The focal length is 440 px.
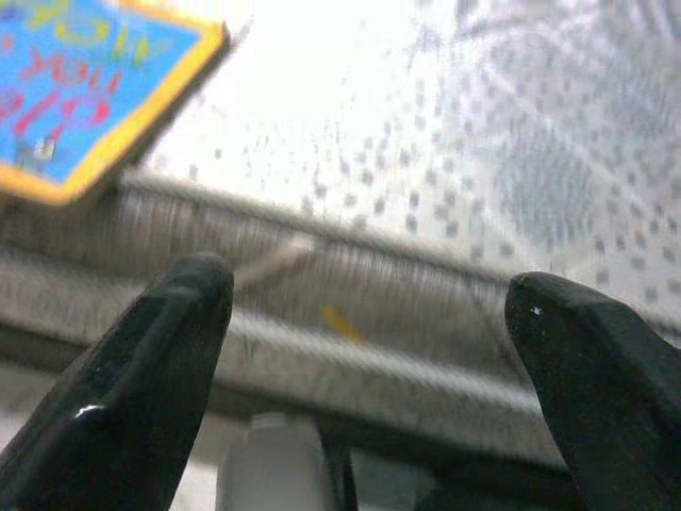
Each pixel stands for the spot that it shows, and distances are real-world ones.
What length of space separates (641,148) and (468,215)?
161 mm

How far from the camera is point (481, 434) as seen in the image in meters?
0.331

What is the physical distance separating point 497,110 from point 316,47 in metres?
0.140

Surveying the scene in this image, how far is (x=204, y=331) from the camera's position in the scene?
0.080 metres

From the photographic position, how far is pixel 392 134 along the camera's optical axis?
274mm

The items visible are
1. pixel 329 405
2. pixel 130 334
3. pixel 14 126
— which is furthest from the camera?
pixel 329 405

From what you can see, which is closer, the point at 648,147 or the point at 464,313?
the point at 464,313

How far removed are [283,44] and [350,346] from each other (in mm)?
224

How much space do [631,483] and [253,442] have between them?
0.234m

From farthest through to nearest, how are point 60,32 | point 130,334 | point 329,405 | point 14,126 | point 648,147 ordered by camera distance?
point 329,405 → point 648,147 → point 60,32 → point 14,126 → point 130,334

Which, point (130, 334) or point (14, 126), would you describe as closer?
point (130, 334)

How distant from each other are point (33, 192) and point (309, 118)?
15.4 cm

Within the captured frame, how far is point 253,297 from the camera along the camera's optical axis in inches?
9.50

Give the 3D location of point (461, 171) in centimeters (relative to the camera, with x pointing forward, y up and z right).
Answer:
(26.4, 5.3, 6.9)

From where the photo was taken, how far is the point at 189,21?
0.301m

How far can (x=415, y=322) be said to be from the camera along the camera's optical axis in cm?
23.5

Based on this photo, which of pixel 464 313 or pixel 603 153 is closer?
pixel 464 313

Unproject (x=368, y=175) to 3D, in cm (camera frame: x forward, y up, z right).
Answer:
(25.2, 4.8, 1.2)

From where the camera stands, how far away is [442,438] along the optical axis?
37.2 cm

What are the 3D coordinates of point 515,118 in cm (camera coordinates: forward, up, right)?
(30.2, 9.8, 11.8)

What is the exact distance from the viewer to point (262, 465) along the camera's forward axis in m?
0.236

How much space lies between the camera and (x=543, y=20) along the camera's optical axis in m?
0.391

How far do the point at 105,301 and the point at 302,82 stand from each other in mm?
192
